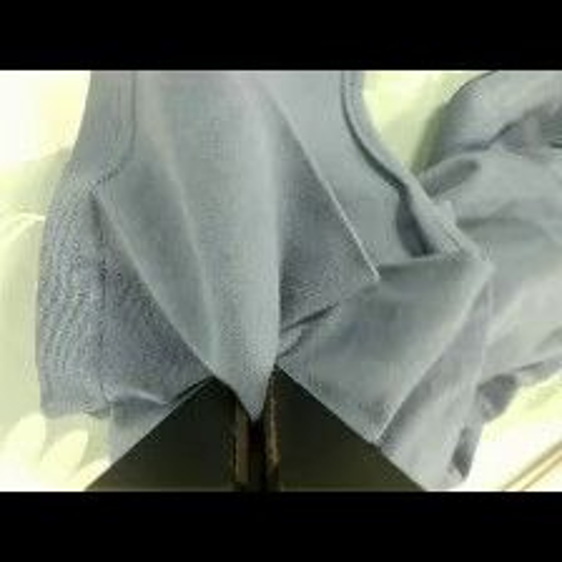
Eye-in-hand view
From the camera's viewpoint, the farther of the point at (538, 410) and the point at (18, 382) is the point at (538, 410).
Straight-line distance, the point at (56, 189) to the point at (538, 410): 36 centimeters.
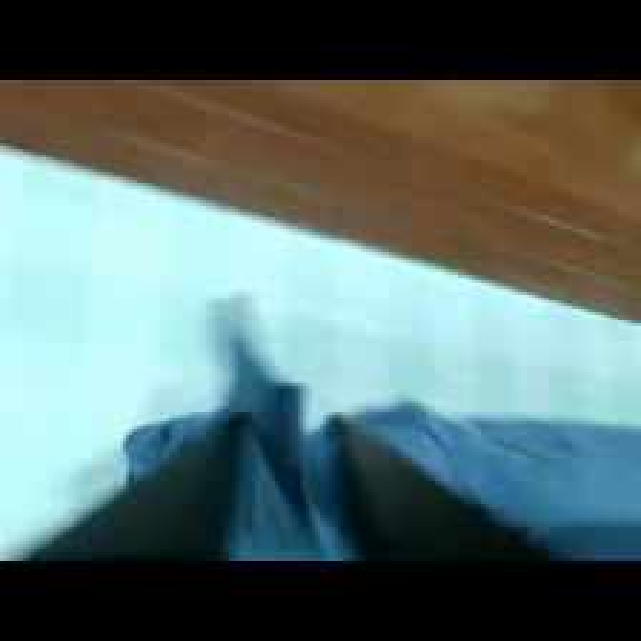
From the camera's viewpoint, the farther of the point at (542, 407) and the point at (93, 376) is the point at (542, 407).
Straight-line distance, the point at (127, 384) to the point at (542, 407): 31 centimeters.
